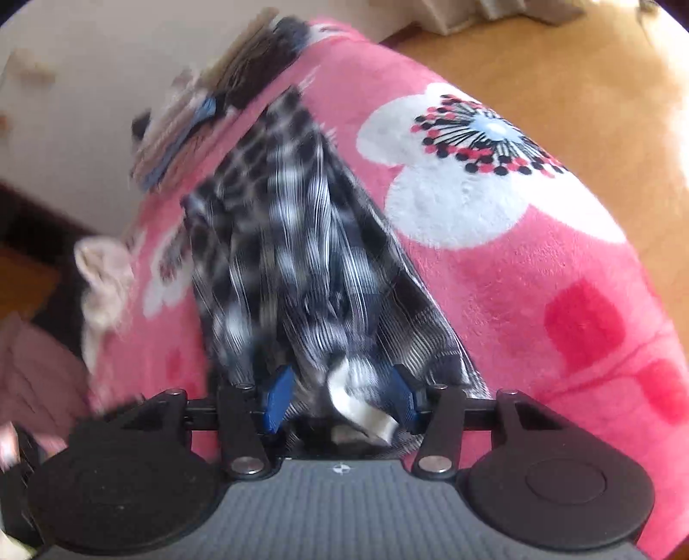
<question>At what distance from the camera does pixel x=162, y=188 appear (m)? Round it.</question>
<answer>0.64m</answer>
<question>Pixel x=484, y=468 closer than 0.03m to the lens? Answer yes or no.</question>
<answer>no</answer>
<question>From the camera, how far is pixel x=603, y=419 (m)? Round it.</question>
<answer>0.11m</answer>
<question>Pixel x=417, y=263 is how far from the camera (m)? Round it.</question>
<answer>0.20m</answer>
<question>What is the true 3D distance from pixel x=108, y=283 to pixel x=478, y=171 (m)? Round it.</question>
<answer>0.74m</answer>
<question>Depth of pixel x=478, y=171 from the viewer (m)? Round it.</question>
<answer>0.20m</answer>
